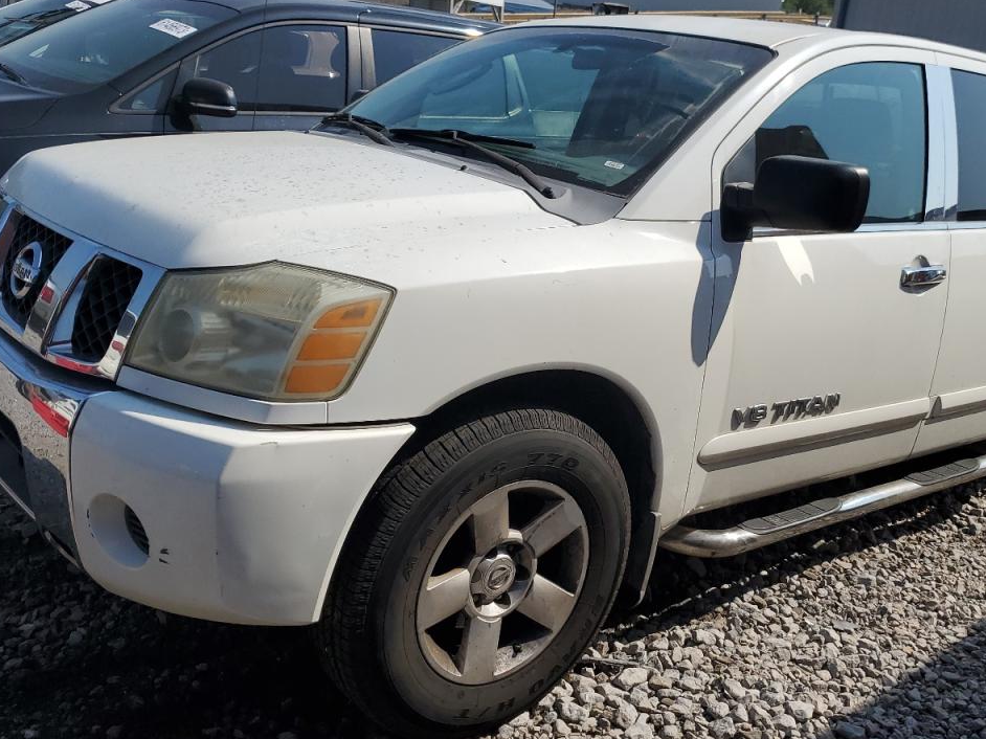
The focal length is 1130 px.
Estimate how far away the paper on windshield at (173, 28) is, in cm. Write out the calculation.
Edges: (149, 26), (197, 30)
Real size ≈ 23.8 cm
Size in the image = √((197 − 149)² + (30 − 26)²) = 48 px
Distance from the camera = focal length × real size / size in the image = 1130 × 23.8 / 48 = 560.3 cm
